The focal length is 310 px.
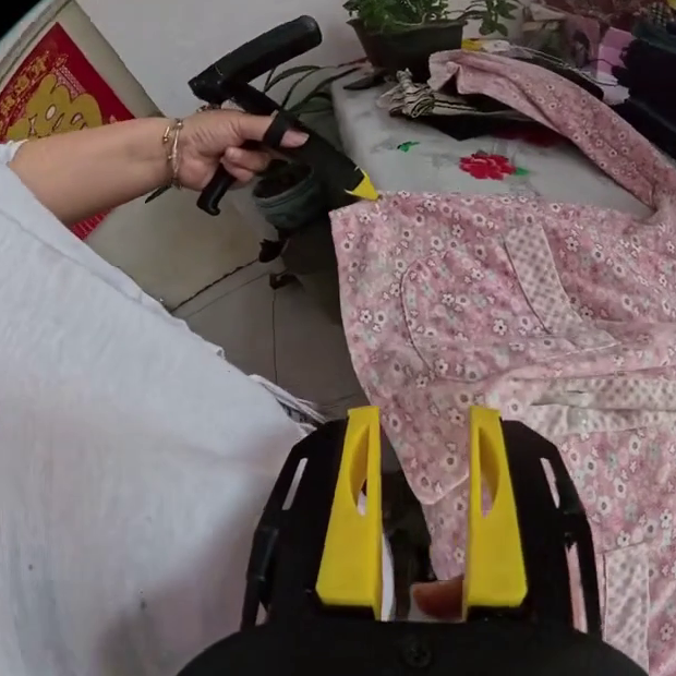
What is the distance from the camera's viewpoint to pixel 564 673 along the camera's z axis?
0.019m

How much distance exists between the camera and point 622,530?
0.400 feet

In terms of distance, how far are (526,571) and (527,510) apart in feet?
0.058

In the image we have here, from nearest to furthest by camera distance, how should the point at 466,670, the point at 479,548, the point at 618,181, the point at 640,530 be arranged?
the point at 466,670 < the point at 479,548 < the point at 640,530 < the point at 618,181

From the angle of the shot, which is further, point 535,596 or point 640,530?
point 640,530

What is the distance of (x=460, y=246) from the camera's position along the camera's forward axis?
0.975ft

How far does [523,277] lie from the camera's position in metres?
0.253

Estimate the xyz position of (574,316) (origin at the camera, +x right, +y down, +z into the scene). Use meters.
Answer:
(0.199, -0.029, 0.217)

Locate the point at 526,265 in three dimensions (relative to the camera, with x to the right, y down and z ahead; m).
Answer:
(0.173, -0.078, 0.258)

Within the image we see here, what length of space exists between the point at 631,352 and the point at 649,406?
51 mm

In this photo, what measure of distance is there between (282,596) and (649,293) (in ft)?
1.174

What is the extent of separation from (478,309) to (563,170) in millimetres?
299

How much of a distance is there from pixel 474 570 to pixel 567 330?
0.786ft

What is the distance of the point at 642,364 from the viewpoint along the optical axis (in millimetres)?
172

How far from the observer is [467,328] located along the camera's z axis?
0.249 m

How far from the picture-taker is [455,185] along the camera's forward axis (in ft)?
1.211

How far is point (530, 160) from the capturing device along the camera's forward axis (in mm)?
362

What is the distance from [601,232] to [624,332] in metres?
0.132

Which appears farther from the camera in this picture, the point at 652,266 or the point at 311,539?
the point at 652,266

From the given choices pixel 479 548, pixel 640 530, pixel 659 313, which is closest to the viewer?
pixel 479 548

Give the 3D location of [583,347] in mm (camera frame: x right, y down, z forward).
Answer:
(198, -3, 200)

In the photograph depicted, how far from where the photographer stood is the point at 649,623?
0.071 meters
